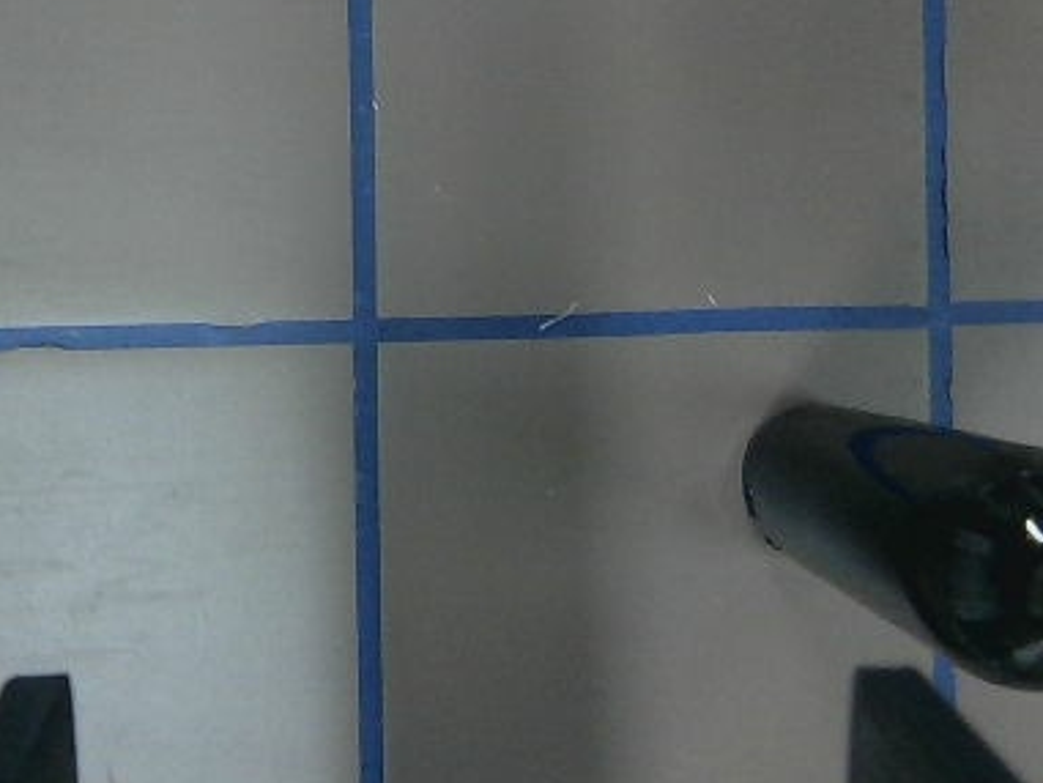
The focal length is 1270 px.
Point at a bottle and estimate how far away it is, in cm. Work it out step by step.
Pixel: (984, 543)
Edge pixels: (965, 667), (1013, 445)
Size in the image = sqrt((1013 - 965)^2 + (667 - 445)^2) = 227 px
Real size: about 6.8 cm
Depth = focal length * real size / size in the image = 1270 * 6.8 / 227 = 38.0 cm
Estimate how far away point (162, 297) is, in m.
0.52
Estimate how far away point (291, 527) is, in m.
0.52
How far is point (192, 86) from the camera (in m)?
0.52
